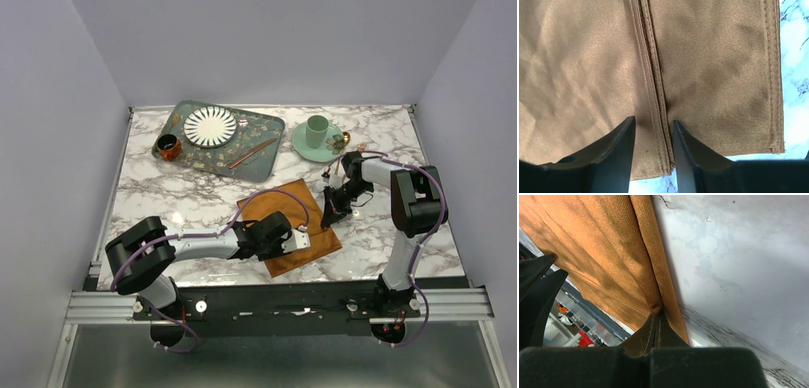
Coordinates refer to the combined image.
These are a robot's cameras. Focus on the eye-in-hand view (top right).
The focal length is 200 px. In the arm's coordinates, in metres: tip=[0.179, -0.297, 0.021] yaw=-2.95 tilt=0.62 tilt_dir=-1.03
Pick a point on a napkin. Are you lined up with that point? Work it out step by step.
Napkin: pixel (573, 52)
Where the gripper would land if it went straight down: (653, 123)
Offset right in the picture ≈ -0.062 m
Offset up in the picture ≈ 0.052 m
Picture right, in the arm's axes = (cos(yaw), sin(yaw)) = (cos(-2.95), sin(-2.95)) = (-0.982, -0.190)
Picture up, in the arm's axes = (-sin(yaw), cos(yaw)) = (0.190, -0.982)
Move = offset right × picture right + offset up × picture up = -0.062 × (-0.982, -0.190) + 0.052 × (0.190, -0.982) = (0.071, -0.039) m
New position = tip + move = (0.179, -0.297) + (0.071, -0.039) = (0.250, -0.336) m
Distance to move = √(0.071² + (-0.039)²) = 0.081 m
Lined up (within 0.02 m)? 0.081 ≥ 0.02, so no
